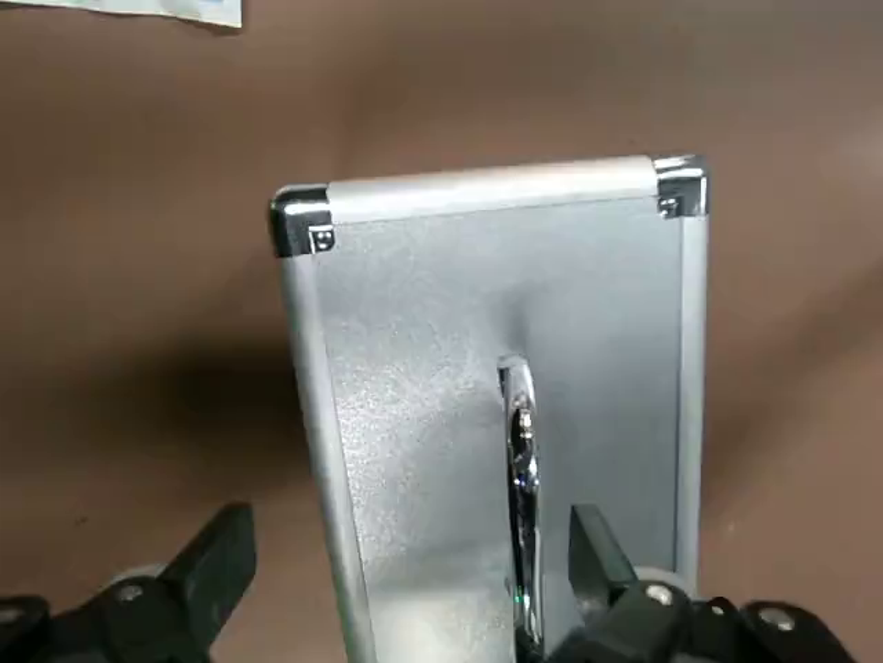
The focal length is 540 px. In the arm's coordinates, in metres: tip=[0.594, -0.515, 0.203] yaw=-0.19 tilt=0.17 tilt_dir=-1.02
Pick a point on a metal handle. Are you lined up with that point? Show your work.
Metal handle: pixel (516, 380)
Going straight down, the gripper lands at: (408, 438)
Offset right in the picture ~ 0.039 m
Offset up in the picture ~ 0.026 m
Picture right, in the arm's axes = (cos(yaw), sin(yaw)) = (cos(-0.19), sin(-0.19)) = (0.982, -0.189)
Picture up, in the arm's axes = (-sin(yaw), cos(yaw)) = (0.189, 0.982)
Move = offset right * picture right + offset up * picture up = 0.039 * (0.982, -0.189) + 0.026 * (0.189, 0.982) = (0.043, 0.018) m
Goal = tip + move = (0.594, -0.515) + (0.043, 0.018) = (0.637, -0.497) m
Length of the move = sqrt(0.043**2 + 0.018**2) = 0.047 m
Lined up (within 0.02 m)? 0.047 >= 0.02, so no
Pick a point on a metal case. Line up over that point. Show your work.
Metal case: pixel (562, 265)
Going straight down, the gripper lands at: (408, 438)
Offset right in the picture ~ 0.057 m
Offset up in the picture ~ 0.065 m
Picture right, in the arm's axes = (cos(yaw), sin(yaw)) = (cos(-0.19), sin(-0.19)) = (0.982, -0.189)
Picture up, in the arm's axes = (-sin(yaw), cos(yaw)) = (0.189, 0.982)
Move = offset right * picture right + offset up * picture up = 0.057 * (0.982, -0.189) + 0.065 * (0.189, 0.982) = (0.068, 0.053) m
Goal = tip + move = (0.594, -0.515) + (0.068, 0.053) = (0.662, -0.462) m
Length of the move = sqrt(0.068**2 + 0.053**2) = 0.086 m
Lined up before the move (within 0.02 m)? 0.086 >= 0.02, so no
